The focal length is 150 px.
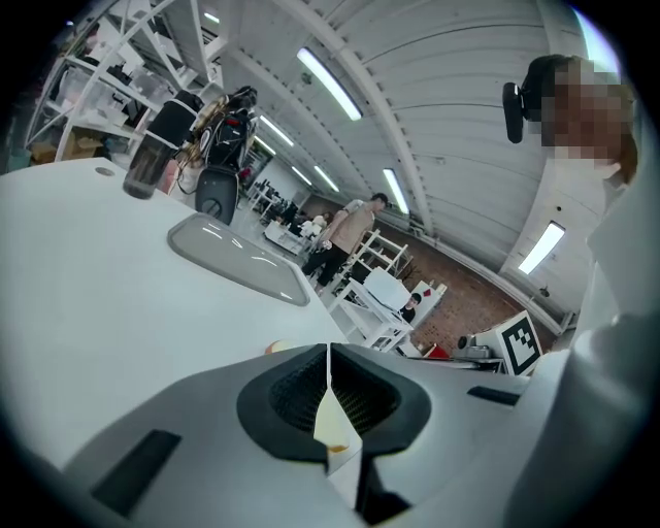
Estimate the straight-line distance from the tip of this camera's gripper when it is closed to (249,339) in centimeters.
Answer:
16.7

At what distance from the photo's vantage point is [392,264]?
10.507 feet

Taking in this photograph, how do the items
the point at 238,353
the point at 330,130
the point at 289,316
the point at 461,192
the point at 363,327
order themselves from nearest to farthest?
the point at 238,353 → the point at 289,316 → the point at 363,327 → the point at 461,192 → the point at 330,130

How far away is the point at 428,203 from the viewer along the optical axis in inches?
107.25

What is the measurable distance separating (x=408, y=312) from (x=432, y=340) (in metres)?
0.995

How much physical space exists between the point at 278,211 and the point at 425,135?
158.33 inches

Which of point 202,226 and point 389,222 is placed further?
point 389,222

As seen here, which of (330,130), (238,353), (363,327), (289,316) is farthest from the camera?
(330,130)

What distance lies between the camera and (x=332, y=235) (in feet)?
6.194

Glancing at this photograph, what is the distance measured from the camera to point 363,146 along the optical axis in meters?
2.636

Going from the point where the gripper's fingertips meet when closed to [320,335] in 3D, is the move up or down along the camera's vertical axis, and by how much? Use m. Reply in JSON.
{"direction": "down", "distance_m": 0.107}

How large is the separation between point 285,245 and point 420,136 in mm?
3306

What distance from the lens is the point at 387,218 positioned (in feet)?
13.249

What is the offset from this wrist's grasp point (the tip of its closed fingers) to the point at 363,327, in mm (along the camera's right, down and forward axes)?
(229, 485, 1145)

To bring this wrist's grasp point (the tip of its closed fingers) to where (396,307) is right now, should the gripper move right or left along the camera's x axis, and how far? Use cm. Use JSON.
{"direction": "right", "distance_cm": 60.6}

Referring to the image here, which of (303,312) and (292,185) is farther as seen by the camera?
(292,185)

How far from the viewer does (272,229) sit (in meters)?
3.274

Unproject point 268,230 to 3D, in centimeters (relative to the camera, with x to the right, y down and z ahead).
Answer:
(-149.9, -75.8, 328.2)

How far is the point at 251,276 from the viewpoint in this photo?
0.324m

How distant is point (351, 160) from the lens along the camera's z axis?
10.887 feet

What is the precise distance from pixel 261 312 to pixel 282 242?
11.308 ft

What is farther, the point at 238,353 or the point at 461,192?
the point at 461,192

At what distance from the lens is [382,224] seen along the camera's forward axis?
4307 millimetres

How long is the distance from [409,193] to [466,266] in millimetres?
1938

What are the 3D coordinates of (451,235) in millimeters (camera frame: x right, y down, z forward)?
(2583, -641, 2981)

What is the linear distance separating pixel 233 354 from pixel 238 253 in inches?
11.08

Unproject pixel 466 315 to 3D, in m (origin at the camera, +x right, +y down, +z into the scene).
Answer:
(2.556, 0.994, 2.422)
